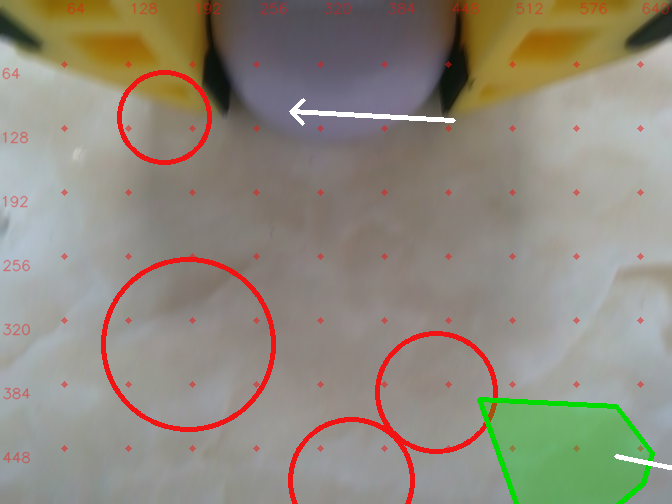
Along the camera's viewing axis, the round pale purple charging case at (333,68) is 2.9 inches out.
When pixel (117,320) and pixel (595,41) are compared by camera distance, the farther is pixel (117,320).
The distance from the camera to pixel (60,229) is 3.5 inches.
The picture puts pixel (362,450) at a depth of 3.2 inches.
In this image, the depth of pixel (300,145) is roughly 3.6 inches.
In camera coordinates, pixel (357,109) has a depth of 3.1 inches.
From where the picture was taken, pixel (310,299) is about 3.4 inches away.
